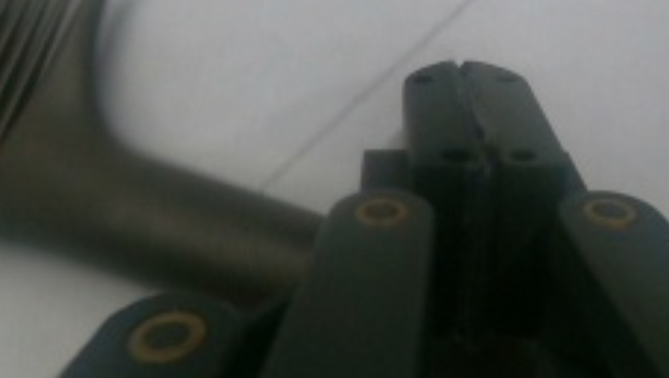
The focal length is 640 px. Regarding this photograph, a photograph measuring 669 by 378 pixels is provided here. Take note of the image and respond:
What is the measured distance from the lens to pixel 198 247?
0.092m

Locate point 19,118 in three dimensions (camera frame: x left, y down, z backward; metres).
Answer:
(0.045, -0.010, -0.098)

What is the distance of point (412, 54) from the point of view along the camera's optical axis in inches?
4.27

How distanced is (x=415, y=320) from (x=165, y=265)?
44 mm

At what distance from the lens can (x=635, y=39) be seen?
0.108 metres

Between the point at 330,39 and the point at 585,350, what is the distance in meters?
0.065

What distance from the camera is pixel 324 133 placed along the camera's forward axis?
0.108 metres

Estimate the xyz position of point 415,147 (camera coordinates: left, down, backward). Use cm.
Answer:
(-1.1, -0.5, -8.3)

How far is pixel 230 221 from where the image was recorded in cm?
9.2

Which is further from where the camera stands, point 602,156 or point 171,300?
point 602,156

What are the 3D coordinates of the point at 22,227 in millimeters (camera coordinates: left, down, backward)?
(45, 5, -98)

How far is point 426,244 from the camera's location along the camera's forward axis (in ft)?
0.238

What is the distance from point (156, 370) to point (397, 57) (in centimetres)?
6.8

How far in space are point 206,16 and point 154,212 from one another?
3.6cm

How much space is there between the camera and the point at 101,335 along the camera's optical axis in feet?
0.214

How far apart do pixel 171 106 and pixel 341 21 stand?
0.032 m

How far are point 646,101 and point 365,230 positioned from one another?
6.5cm

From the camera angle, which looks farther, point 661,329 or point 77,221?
point 77,221

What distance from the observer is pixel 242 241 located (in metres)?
0.091

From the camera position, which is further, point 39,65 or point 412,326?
point 39,65

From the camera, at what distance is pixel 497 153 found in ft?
0.260
